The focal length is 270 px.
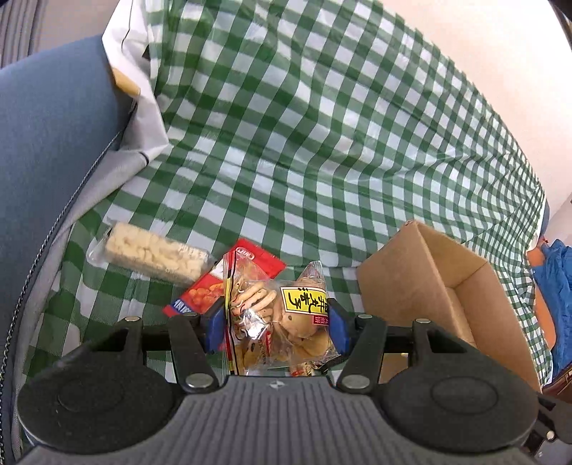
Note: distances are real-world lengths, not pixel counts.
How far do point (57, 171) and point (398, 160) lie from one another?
0.612m

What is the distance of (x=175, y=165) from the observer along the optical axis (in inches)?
14.64

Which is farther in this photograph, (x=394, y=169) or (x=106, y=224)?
(x=394, y=169)

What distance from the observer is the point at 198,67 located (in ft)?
1.173

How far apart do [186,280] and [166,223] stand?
0.092 metres

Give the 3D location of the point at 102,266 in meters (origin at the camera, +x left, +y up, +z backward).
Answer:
(0.186, -0.028, -0.235)

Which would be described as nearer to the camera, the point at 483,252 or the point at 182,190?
the point at 182,190

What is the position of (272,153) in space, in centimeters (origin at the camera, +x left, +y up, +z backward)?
(1.1, 16.3, -48.8)

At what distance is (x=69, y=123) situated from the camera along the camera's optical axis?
0.592 feet

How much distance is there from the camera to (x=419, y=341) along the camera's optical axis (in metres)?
0.075

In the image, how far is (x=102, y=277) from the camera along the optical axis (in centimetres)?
22.8

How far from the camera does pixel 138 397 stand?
4.9 cm

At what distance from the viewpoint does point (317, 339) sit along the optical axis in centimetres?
12.9

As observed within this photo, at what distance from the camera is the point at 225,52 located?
0.347m

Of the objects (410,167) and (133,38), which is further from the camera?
(410,167)

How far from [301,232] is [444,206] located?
0.451 meters

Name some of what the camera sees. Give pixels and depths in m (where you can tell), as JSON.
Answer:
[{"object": "clear-wrapped rice bar", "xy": [157, 254]}, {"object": "red snack packet", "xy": [218, 282]}, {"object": "green checked cloth", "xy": [304, 142], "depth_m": 0.477}]

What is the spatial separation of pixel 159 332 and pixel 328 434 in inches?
2.71
